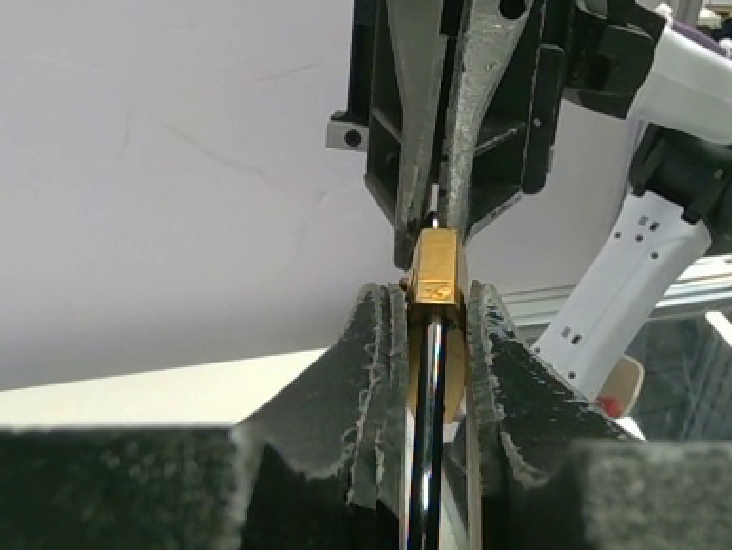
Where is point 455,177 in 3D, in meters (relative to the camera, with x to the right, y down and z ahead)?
(0.023, -0.024, 0.185)

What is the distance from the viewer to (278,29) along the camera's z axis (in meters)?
0.660

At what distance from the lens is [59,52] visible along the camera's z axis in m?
0.638

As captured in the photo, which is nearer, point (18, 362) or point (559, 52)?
point (559, 52)

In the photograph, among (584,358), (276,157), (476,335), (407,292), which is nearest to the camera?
(476,335)

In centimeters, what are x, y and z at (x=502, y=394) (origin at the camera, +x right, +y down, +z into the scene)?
(1.6, 1.4, 9.0)

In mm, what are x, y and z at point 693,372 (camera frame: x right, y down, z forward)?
(363, 108, 805)

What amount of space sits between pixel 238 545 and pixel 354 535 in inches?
0.85

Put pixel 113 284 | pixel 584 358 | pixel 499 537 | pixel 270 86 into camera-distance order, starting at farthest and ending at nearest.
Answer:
pixel 113 284 > pixel 270 86 > pixel 584 358 > pixel 499 537

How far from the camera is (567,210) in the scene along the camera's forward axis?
0.856 m

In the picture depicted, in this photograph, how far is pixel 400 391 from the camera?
10.1 centimetres

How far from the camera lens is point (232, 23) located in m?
0.649

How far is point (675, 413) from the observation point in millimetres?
756

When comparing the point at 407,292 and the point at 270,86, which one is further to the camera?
the point at 270,86

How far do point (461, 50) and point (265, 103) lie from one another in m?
0.525

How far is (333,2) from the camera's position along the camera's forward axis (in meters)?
0.654

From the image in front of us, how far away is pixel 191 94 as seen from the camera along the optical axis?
0.681 metres

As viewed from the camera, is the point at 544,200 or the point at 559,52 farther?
the point at 544,200

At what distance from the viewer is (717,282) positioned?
0.934m

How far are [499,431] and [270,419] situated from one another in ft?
0.081

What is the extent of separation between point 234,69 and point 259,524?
0.670 metres

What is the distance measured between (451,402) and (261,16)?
22.74 inches

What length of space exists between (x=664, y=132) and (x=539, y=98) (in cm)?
33.6
